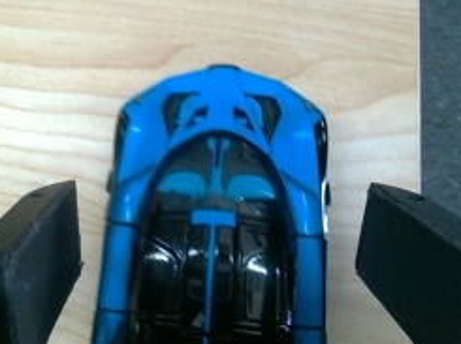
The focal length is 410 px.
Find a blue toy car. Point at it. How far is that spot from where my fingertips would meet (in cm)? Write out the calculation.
Where the fingertips would meet: at (210, 213), depth ≈ 11.2 cm
Blue toy car: at (209, 326), depth ≈ 8.7 cm
Forward = object depth − fingertip depth = 8.7 − 11.2 = -2.5 cm
Right of the fingertips ≈ -0.2 cm
Down from the fingertips ≈ 2.3 cm
Distance = √(forward² + right² + down²) = √((-2.5)² + (-0.2)² + 2.3²) = 3.4 cm
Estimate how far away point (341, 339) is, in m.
0.126
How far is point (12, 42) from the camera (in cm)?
17.7
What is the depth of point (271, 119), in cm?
10.9
